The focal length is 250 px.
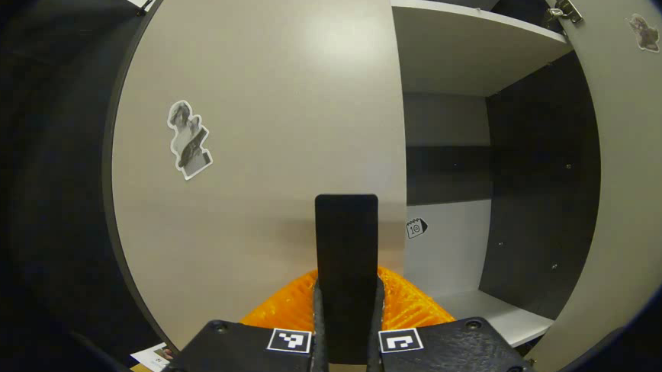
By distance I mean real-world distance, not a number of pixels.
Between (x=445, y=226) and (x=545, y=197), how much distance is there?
0.215 meters

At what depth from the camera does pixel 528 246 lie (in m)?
0.291

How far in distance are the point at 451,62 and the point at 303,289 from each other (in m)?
0.328

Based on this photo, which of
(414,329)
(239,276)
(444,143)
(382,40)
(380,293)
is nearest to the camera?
(414,329)

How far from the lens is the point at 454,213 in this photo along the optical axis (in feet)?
1.423

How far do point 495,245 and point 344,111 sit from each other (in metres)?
0.457

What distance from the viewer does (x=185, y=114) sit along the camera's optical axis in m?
0.149

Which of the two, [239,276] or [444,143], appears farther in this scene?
[444,143]

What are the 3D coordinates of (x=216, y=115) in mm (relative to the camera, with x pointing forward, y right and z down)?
(147, -79, -52)

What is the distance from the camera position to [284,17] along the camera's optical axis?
0.452 feet

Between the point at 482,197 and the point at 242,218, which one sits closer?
the point at 242,218

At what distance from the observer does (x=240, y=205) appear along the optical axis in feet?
0.489

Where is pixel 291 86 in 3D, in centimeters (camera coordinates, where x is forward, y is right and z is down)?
(14.1, -2.6, -7.0)

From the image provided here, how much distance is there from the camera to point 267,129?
144 mm

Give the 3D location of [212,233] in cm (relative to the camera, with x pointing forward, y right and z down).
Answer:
(15.3, -8.2, 3.9)

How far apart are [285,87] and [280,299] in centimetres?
13.7

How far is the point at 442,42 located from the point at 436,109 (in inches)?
8.92

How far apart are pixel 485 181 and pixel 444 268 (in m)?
0.224

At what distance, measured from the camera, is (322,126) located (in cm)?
14.1

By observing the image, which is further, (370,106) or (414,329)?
(370,106)

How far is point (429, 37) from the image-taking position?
7.69 inches

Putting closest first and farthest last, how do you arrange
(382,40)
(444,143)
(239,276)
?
1. (382,40)
2. (239,276)
3. (444,143)

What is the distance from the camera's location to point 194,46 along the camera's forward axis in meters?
0.145
